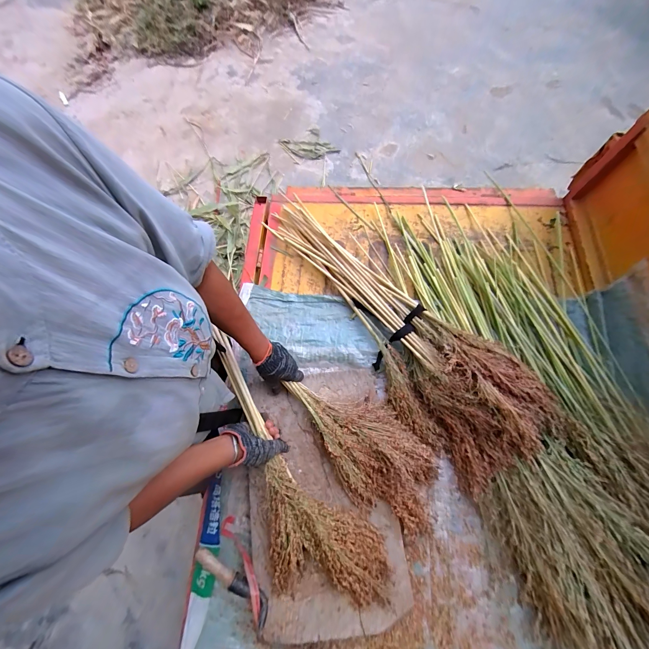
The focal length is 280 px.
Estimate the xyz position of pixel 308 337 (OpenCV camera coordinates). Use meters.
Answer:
(-0.043, 0.035, 0.744)

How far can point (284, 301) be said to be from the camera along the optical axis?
2.593 ft

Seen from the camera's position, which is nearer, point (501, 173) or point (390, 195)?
point (390, 195)

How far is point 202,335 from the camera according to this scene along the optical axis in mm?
336

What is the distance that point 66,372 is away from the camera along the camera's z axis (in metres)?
0.201

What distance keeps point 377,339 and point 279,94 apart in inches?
85.85

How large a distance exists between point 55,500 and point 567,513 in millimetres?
758

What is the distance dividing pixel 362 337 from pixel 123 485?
0.568m

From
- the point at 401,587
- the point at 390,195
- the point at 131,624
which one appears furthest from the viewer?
the point at 131,624

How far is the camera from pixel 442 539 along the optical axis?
0.599 metres

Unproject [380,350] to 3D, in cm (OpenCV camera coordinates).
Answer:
(14.0, 6.5, 70.5)

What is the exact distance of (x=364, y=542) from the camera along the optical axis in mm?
542

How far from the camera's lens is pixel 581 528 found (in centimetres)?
50.8

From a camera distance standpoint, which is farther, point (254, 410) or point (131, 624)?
point (131, 624)

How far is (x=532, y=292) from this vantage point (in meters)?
0.739

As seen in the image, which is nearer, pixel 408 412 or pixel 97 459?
pixel 97 459

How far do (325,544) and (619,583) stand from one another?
1.648ft

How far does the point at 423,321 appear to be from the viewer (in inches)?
27.15

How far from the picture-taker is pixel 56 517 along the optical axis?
8.39 inches

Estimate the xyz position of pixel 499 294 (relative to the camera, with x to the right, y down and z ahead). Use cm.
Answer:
(46.7, -8.1, 75.4)

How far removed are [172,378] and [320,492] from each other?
45.4cm

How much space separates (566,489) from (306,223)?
84.6 centimetres

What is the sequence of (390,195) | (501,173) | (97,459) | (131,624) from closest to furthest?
(97,459) < (390,195) < (131,624) < (501,173)
